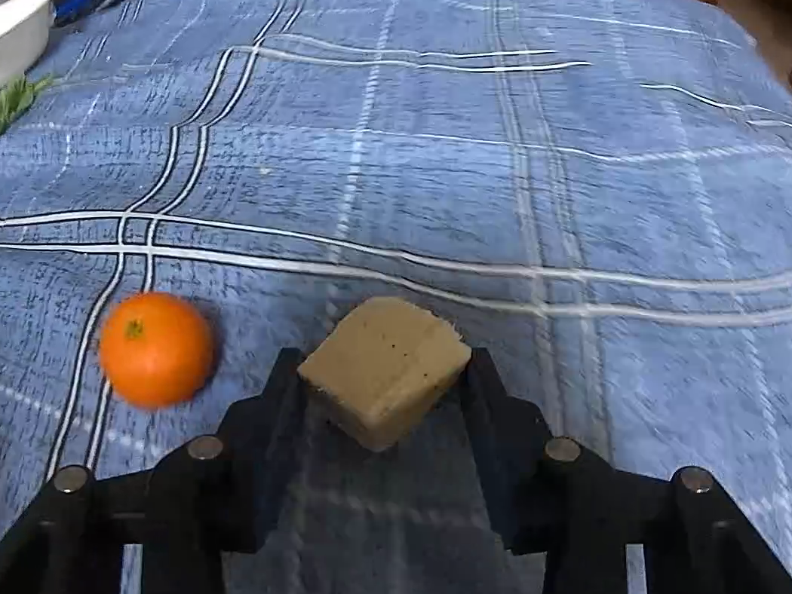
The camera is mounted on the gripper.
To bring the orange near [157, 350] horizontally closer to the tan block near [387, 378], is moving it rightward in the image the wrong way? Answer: no
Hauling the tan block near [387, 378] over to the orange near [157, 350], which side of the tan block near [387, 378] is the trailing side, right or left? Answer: right
